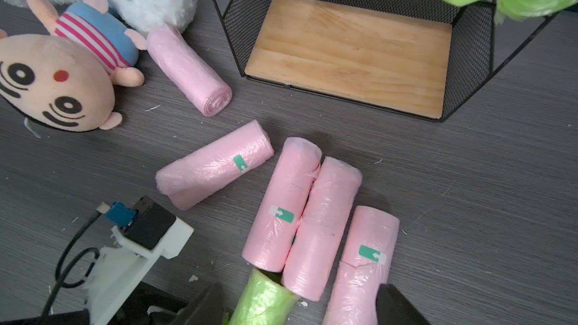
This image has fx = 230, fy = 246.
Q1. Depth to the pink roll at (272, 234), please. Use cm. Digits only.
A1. 23.7

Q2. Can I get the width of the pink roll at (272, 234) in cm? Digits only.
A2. 4.7

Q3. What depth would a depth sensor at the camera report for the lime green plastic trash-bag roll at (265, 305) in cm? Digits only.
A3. 22.0

